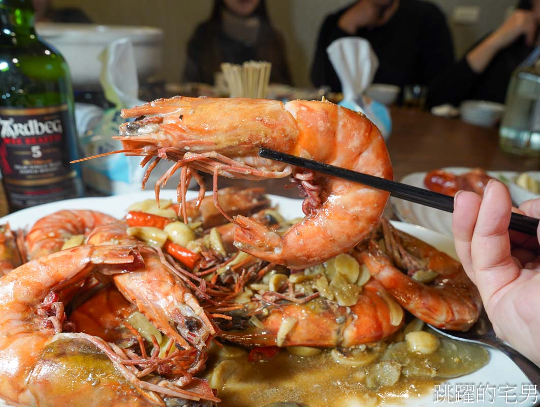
So how long's the red chili pepper at column 146, row 219? Measure in millimetres. -> 37 mm, roughly.
which is nearer, the shrimp held by chopsticks at column 239, row 157 or the white tissue at column 358, row 79 -> The shrimp held by chopsticks, it seems.
Which is closer to where the photo was taken from, the white plate at column 432, row 213 or the red chili pepper at column 146, row 219? -> Looks like the red chili pepper.
